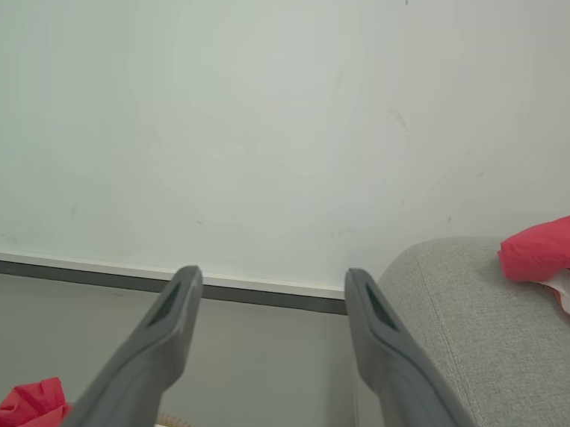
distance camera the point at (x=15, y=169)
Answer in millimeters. It's 743 mm away.
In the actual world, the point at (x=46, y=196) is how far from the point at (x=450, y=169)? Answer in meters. About 0.802 m, straight-line.
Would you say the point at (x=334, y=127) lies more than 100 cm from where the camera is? nope
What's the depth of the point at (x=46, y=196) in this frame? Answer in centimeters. Roughly 76.2 cm from the viewpoint.
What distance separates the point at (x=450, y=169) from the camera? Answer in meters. That's 0.650 m.
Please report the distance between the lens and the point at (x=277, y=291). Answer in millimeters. Close to 785 mm.
